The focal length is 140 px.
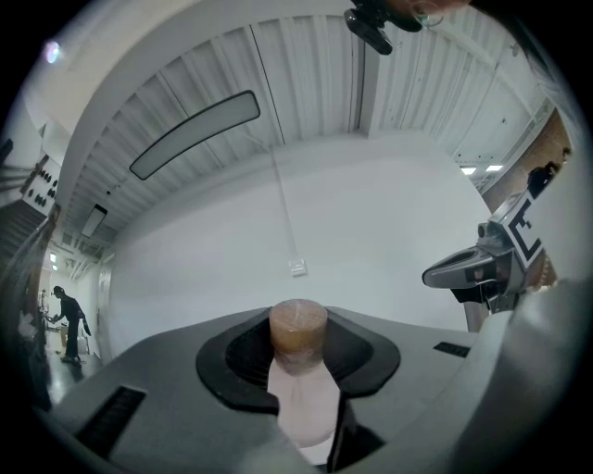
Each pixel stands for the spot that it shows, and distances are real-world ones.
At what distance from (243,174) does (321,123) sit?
3.115 ft

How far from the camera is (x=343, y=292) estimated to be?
2.373 feet

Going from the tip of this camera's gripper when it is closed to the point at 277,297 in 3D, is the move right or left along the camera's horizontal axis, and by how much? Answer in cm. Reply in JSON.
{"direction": "left", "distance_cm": 11.8}

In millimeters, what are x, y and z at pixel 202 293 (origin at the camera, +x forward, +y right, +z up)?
(841, -665, -401)

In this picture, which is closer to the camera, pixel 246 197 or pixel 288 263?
pixel 288 263

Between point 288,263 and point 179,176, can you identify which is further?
point 179,176

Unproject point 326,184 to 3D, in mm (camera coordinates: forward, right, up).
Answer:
(1025, 231, 407)

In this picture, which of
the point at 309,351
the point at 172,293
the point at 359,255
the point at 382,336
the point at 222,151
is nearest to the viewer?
the point at 382,336

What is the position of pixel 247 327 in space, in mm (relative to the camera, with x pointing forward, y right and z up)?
(67, -27, -50)

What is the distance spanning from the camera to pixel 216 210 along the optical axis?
111.2 centimetres

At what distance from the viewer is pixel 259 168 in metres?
1.230

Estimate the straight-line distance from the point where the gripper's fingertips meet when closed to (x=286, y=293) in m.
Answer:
0.714

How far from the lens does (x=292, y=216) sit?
961 millimetres

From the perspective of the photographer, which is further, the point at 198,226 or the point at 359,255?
the point at 198,226

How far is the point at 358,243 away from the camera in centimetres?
81.4

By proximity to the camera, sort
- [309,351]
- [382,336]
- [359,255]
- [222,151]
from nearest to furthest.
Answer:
[382,336] < [309,351] < [359,255] < [222,151]

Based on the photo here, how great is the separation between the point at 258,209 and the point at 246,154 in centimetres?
78.3

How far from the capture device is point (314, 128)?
1.215m

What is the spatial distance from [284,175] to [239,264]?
0.803m

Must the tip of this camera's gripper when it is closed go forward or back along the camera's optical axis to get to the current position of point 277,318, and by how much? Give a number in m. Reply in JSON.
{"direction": "back", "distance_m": 0.029}

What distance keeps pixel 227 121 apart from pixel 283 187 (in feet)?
2.053

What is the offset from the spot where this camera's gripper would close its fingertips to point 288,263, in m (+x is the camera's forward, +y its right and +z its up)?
(0.726, -0.056, -0.104)

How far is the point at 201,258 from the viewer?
95.2cm

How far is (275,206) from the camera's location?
3.328ft

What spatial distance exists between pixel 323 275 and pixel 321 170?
83.9 cm

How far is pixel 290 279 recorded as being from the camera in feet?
2.614

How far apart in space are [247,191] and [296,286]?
0.875 m
